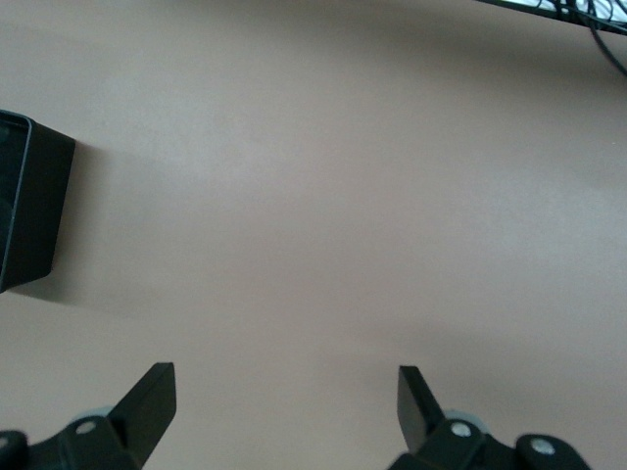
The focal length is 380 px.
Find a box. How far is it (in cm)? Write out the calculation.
Location: (29, 216)
Edges: (37, 123), (37, 279)
Apparent size = 279 − 123 = 156 px
Physical size ≈ 22.7 cm
Depth = focal length × physical size ÷ apparent size = 380 × 22.7 ÷ 156 = 55.3 cm
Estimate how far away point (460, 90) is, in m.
0.569
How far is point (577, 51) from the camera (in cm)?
56.3
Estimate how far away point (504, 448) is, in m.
0.104
